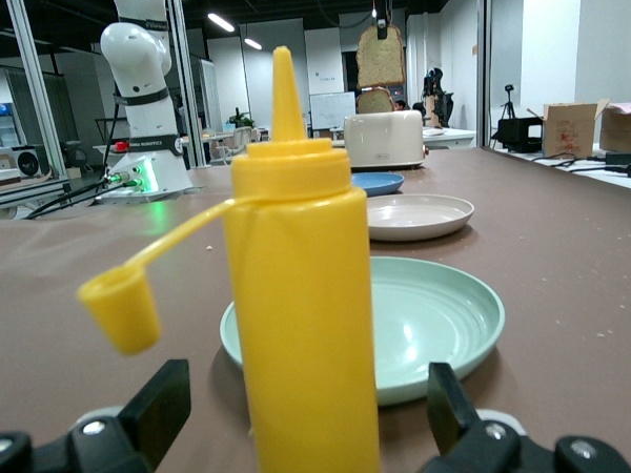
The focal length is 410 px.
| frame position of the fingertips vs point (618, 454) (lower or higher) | higher |
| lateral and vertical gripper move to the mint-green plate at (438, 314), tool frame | 88 millimeters to the right; 29 millimeters down |
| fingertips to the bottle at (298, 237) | 1 millimeter to the left; 61 millimeters up; 42 millimeters back |
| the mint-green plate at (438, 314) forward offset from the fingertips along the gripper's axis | 146 millimeters |
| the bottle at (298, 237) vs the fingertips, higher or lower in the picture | higher |
